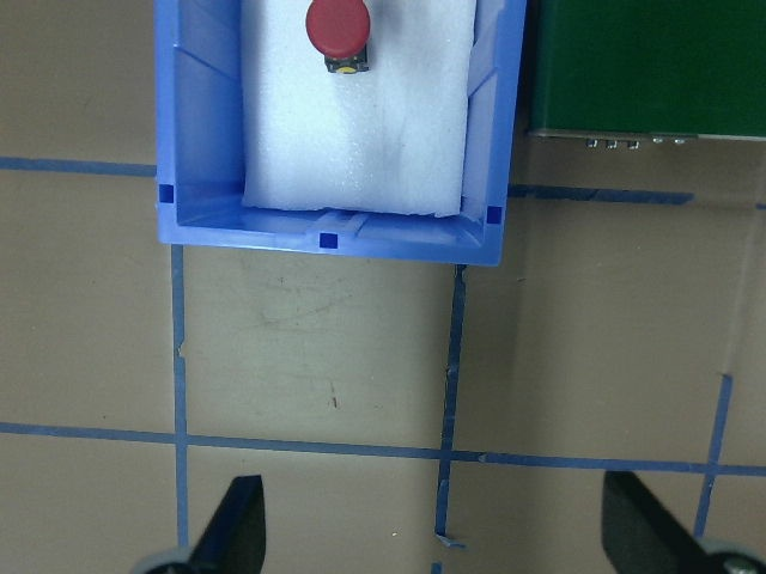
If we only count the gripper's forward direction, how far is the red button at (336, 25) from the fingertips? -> Moving straight along its axis, the tool tip reaches the level of the red button at (336, 25) after 188 mm.
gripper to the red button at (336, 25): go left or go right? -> To grasp the red button at (336, 25), the jaws have to slide left.
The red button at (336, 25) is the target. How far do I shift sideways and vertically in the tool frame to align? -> The in-plane displacement from the gripper axis to the red button at (336, 25) amounts to 43 mm left and 192 mm up.
